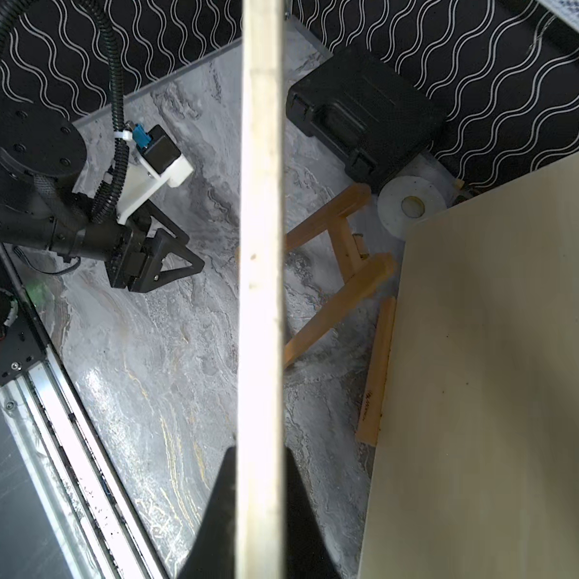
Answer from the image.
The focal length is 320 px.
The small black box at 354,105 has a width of 23 cm.
